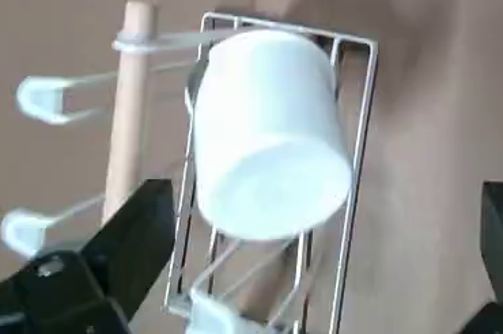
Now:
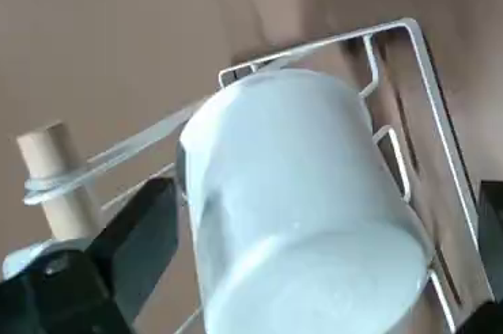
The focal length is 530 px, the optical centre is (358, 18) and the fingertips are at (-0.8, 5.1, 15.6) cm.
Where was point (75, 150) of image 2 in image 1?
[156, 26]
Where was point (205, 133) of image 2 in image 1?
[236, 54]
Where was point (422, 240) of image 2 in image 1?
[352, 172]
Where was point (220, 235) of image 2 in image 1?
[232, 123]
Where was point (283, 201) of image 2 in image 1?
[278, 116]
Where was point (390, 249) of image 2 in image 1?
[333, 168]
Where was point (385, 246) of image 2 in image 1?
[331, 164]
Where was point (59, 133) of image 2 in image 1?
[156, 12]
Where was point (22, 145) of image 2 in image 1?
[127, 7]
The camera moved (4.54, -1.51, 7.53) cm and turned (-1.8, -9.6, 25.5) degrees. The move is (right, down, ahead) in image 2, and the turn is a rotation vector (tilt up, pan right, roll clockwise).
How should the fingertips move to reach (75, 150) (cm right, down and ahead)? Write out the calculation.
Match in image 1: (156, 26)
Lens distortion: small
Corrected for the turn = (156, 26) rotated by (1.8, 9.6, -25.5) degrees = (268, 73)
Parallax in x = 268 - 75 = 193 px
Pixels from centre = 268 - 358 = -90 px
Depth = (focal length * move right - pixels from centre * move ahead) / parallax = (530 * 4.54 - (-90) * 7.53) / 193 = (2406.2 - (-677.7)) / 193 = 3083.9 / 193 = 16.0 cm
Right of the camera ~ -8.7 cm
Down from the camera ~ 4.0 cm
From the fingertips = (right, down, depth) - fingertips = (-8.7, 4.0, 16.0) - (-0.8, 5.1, 15.6) = (-7.9, -1.1, 0.4) cm
Is that point where the fingertips would close? no
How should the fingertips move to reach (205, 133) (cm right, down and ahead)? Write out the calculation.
Match in image 1: (236, 54)
Lens distortion: small
Corrected for the turn = (236, 54) rotated by (1.8, 9.6, -25.5) degrees = (347, 66)
Parallax in x = 347 - 205 = 142 px
Pixels from centre = 347 - 358 = -11 px
Depth = (focal length * move right - pixels from centre * move ahead) / parallax = (530 * 4.54 - (-11) * 7.53) / 142 = (2406.2 - (-82.83)) / 142 = 2489.03 / 142 = 17.5 cm
Right of the camera = (x - centre x) * depth / focal length = (205 - 358) * 17.5 / 530 = -5.1 cm
Down from the camera = (y - centre y) * depth / focal length = (133 - 18) * 17.5 / 530 = 3.8 cm
From the fingertips = (right, down, depth) - fingertips = (-5.1, 3.8, 17.5) - (-0.8, 5.1, 15.6) = (-4.3, -1.3, 1.9) cm
Is that point where the fingertips would close? no
